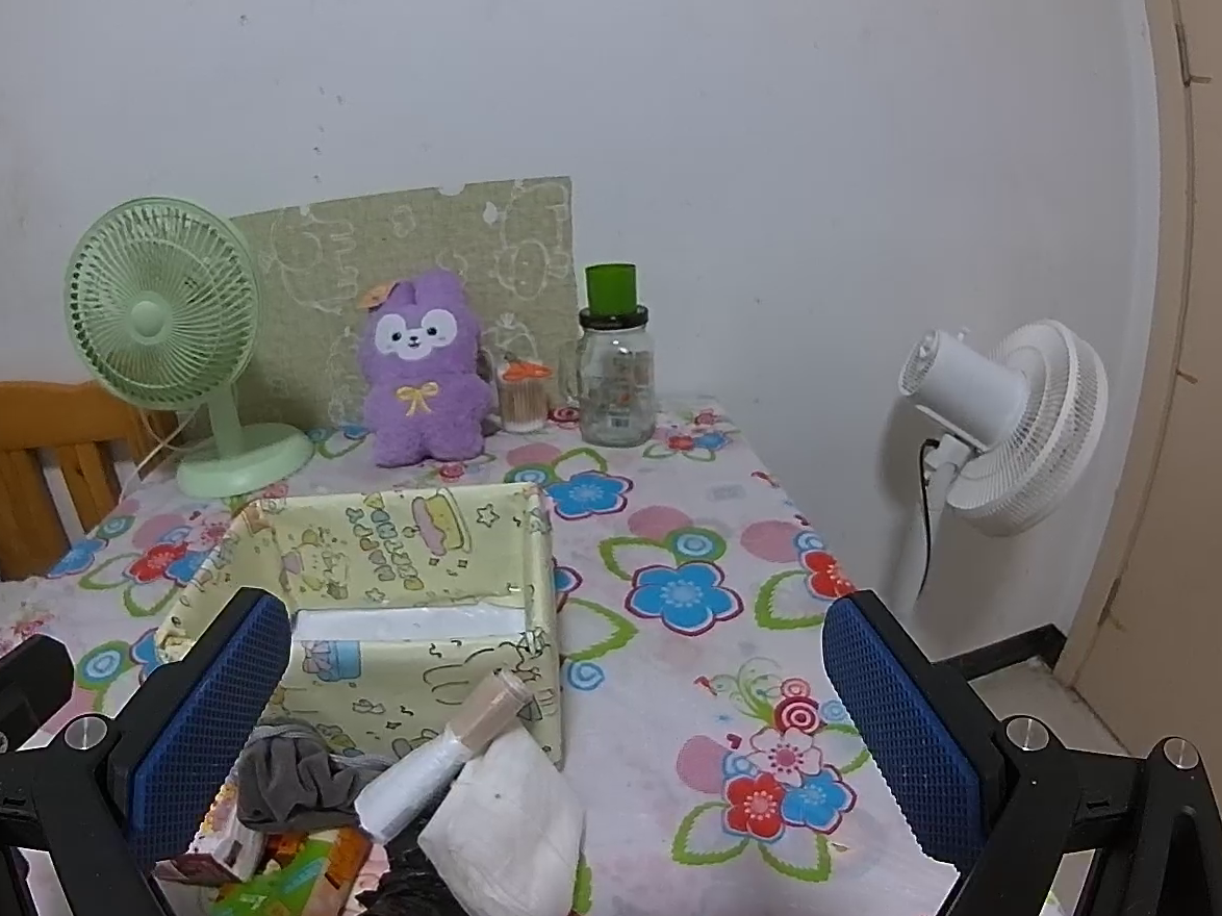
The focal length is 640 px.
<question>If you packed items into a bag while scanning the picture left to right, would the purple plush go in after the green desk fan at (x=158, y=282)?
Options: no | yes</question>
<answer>yes</answer>
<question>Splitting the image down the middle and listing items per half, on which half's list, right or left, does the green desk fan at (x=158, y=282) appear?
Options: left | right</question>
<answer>left</answer>
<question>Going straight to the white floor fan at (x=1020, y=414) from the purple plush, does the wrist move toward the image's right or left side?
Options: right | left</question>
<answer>right</answer>
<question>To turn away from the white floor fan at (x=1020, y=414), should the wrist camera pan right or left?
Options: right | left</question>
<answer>left</answer>
